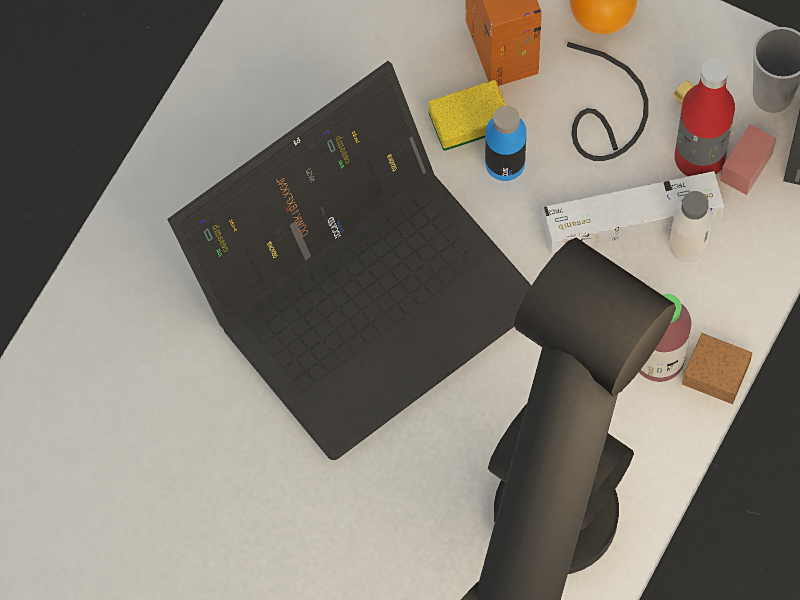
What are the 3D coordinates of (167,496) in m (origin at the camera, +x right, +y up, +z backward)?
(-0.264, -0.223, -3.325)

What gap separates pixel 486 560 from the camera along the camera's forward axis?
2.872m

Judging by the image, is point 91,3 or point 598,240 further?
point 91,3

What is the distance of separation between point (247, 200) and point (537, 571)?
667mm

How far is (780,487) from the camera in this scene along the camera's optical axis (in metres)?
4.111

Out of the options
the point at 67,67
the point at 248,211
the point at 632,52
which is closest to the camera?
the point at 248,211

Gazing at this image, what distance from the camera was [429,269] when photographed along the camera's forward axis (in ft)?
11.182

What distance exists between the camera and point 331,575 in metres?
3.287

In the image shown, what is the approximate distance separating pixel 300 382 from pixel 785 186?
61.9 cm

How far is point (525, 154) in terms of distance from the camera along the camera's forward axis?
3.437 metres

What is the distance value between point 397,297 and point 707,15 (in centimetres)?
52.5

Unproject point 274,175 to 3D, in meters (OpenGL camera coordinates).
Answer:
(-0.141, 0.140, -3.300)

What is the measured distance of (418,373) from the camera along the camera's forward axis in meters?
3.361

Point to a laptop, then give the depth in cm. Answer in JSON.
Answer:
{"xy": [348, 266], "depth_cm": 341.1}

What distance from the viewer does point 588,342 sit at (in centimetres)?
276.8

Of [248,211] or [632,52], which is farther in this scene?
[632,52]

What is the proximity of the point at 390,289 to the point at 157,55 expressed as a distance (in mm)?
1102

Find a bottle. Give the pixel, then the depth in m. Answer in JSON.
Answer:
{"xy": [691, 227], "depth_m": 3.332}

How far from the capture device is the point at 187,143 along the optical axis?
348.8cm
